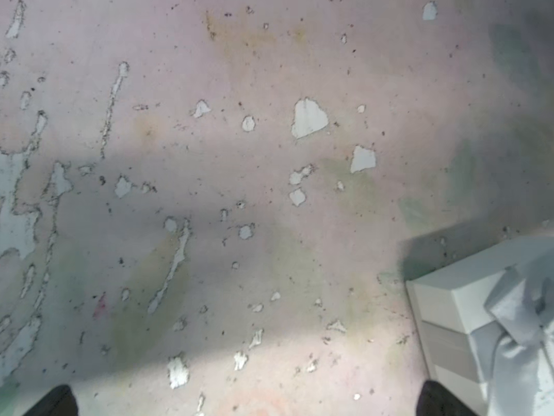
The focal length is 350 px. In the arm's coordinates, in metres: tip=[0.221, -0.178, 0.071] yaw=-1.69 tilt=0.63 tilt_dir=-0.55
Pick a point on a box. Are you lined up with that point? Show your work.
Box: pixel (511, 342)
Spot straight below the gripper: (207, 330)
Offset right in the image ≈ 0.123 m
Offset up in the image ≈ -0.004 m
Image right, in the arm's axes = (cos(yaw), sin(yaw)) = (cos(-1.69), sin(-1.69)) = (-0.119, -0.993)
Image up, in the arm's axes = (-sin(yaw), cos(yaw)) = (0.993, -0.119)
Move = offset right × image right + offset up × image up = 0.123 × (-0.119, -0.993) + (-0.004) × (0.993, -0.119) = (-0.019, -0.122) m
New position = tip + move = (0.221, -0.178) + (-0.019, -0.122) = (0.202, -0.300) m
Distance to move = √((-0.019)² + (-0.122)²) = 0.123 m
Lined up (within 0.02 m)? 0.123 ≥ 0.02, so no
